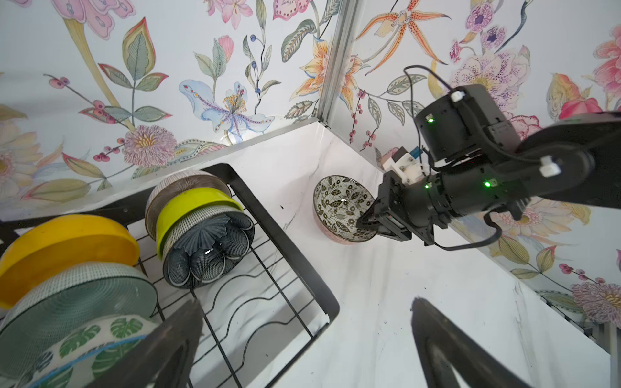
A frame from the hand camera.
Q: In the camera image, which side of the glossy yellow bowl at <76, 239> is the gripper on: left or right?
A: right
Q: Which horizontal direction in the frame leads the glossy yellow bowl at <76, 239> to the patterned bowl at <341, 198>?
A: right
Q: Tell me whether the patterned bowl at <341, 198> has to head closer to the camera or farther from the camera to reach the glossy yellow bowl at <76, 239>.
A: closer
